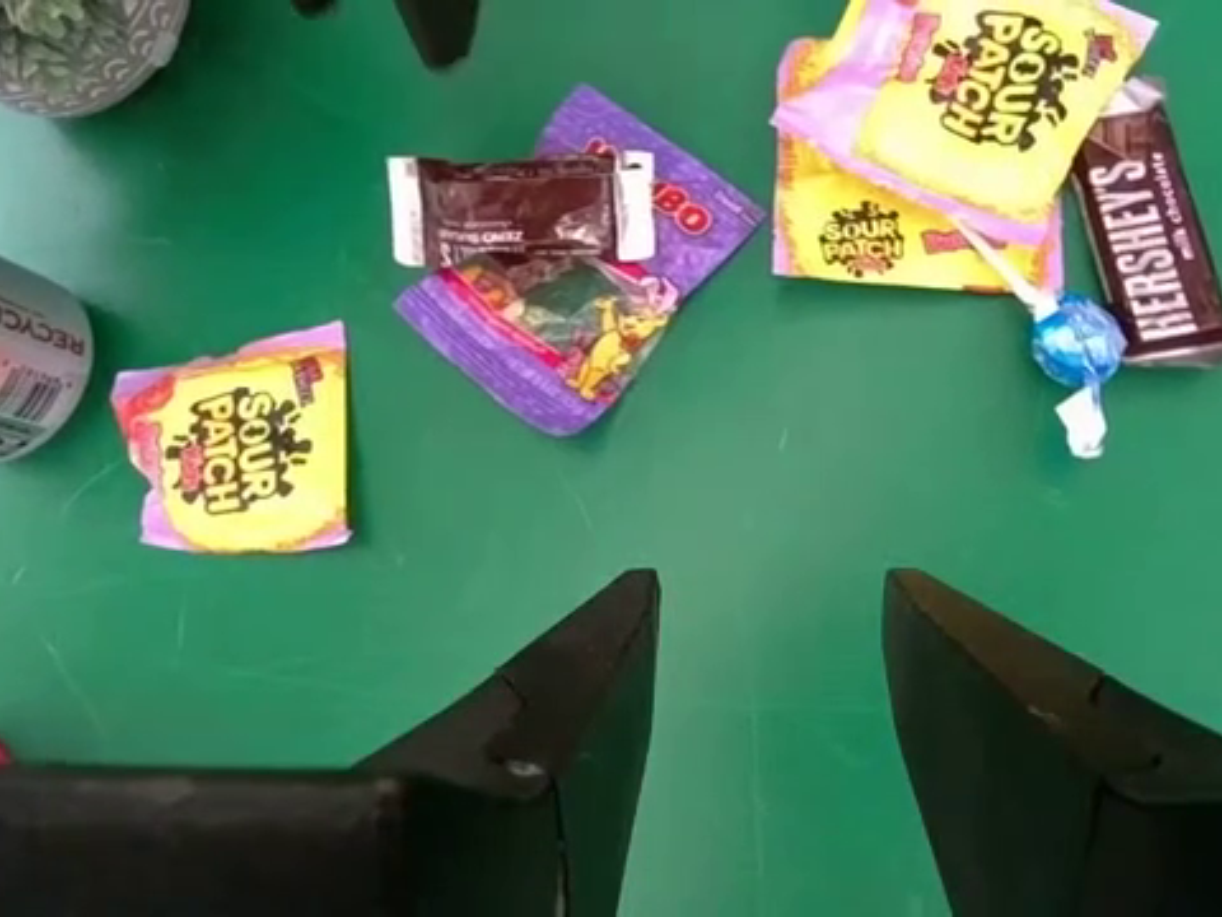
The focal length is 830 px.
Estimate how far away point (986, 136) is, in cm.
22.2
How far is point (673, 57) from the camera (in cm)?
26.4
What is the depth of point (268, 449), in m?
0.247
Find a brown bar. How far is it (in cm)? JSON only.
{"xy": [1154, 243], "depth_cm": 21.6}
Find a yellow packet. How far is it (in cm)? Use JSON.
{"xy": [253, 441], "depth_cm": 24.8}
